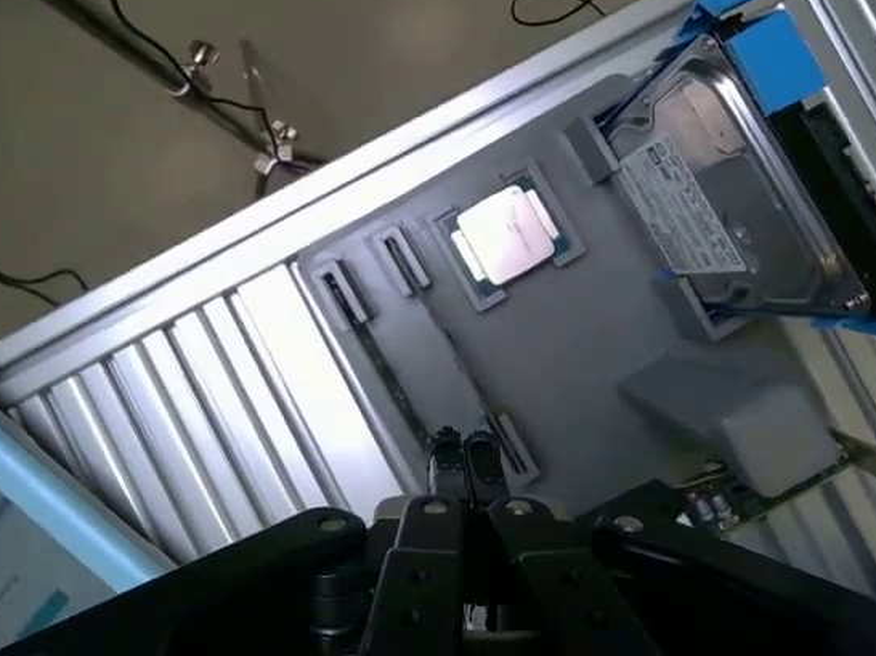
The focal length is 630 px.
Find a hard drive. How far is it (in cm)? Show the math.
Location: (756, 207)
Edges: (672, 62), (821, 313)
Apparent size = √((821 - 672)² + (313 - 62)²) = 292 px
Actual size ≈ 9.8 cm
Depth = focal length · actual size / apparent size = 630 · 9.8 / 292 = 21.1 cm
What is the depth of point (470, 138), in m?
0.34
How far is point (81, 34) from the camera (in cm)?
123.5
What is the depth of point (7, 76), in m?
1.24
